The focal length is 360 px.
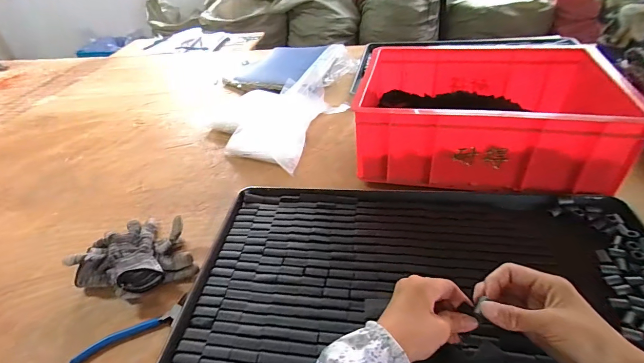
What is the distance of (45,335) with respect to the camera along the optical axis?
45.6cm

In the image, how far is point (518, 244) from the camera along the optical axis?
0.500 m

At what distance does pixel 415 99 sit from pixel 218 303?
0.596m

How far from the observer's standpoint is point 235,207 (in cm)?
60.5

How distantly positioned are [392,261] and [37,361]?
0.471 metres

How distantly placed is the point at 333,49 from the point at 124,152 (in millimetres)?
683

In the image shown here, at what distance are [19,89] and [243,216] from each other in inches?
46.86

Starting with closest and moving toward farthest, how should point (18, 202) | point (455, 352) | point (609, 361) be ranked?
point (609, 361) < point (455, 352) < point (18, 202)

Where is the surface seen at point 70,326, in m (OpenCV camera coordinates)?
(-0.338, 0.195, 0.466)

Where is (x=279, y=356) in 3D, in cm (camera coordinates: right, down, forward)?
(-4.9, 19.6, 40.0)

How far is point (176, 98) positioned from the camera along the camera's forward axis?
1.024 m

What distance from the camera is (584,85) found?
687mm

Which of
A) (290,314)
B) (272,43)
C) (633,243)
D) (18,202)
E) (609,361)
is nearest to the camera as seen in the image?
(609,361)

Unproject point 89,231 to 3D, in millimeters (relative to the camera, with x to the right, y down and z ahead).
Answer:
(-412, 88, 615)

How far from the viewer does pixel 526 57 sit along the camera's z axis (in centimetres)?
72.1

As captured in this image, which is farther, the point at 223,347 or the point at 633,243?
the point at 633,243

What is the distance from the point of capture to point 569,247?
0.497 meters

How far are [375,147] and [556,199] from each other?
0.941ft

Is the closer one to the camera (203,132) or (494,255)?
(494,255)

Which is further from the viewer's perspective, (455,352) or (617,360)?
(455,352)

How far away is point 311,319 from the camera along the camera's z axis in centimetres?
43.3

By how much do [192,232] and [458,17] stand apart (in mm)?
2377

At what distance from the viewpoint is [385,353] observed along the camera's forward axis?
31.9 cm
